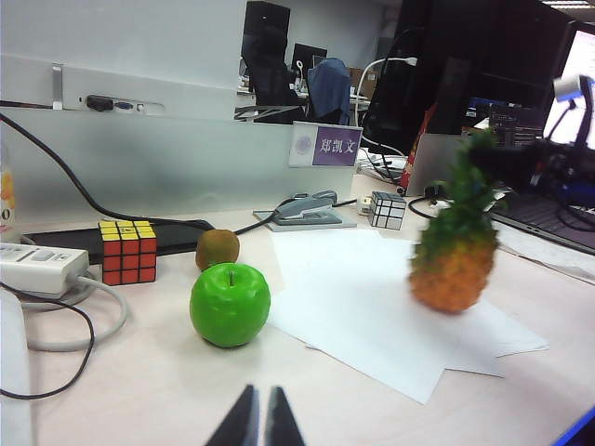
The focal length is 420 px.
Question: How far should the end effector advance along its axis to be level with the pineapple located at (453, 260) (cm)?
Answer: Roughly 35.3 cm ahead of the tips.

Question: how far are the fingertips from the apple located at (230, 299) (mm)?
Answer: Approximately 295 mm.

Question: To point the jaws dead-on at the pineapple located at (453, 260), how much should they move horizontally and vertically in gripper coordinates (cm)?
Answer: Aligning the claw with the pineapple located at (453, 260) in the gripper's frame takes 18.0 cm to the right and 20.0 cm down.

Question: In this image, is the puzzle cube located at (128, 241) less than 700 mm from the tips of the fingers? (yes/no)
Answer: yes

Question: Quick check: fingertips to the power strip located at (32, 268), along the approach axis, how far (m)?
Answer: Something like 0.271 m.

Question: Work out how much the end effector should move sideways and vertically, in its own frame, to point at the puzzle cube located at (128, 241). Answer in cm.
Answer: Aligning the claw with the puzzle cube located at (128, 241) in the gripper frame takes 19.1 cm to the left and 16.6 cm down.

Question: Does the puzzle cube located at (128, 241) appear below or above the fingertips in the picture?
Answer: In the picture, the puzzle cube located at (128, 241) is above the fingertips.

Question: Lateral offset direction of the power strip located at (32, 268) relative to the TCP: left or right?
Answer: Left, as far as I can tell.

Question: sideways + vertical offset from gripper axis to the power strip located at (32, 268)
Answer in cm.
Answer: Go 25.8 cm to the left and 15.8 cm down.

